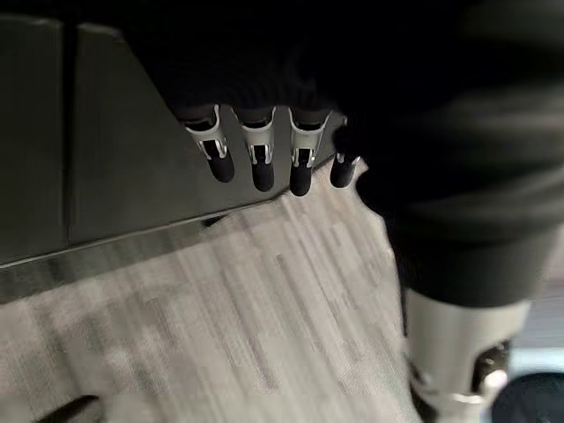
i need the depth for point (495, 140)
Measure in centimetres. About 5.0 centimetres
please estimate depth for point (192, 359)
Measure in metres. About 0.692 metres
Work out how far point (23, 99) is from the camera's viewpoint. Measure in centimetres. About 13.8 centimetres
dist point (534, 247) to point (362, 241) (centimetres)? About 109.3 centimetres
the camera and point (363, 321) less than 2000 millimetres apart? Yes
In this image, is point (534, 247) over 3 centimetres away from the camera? Yes
